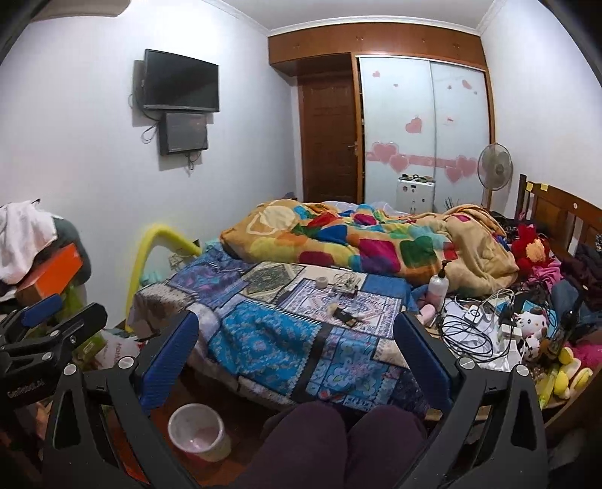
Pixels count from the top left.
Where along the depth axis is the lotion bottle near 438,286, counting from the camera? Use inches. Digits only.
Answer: 25.3
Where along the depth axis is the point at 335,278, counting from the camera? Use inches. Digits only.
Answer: 29.6
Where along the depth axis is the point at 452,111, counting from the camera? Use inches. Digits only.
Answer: 65.6
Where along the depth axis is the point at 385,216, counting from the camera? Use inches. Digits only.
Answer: 52.8
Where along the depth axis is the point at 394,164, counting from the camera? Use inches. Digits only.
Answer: 84.8
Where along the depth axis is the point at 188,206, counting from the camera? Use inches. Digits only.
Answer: 61.4
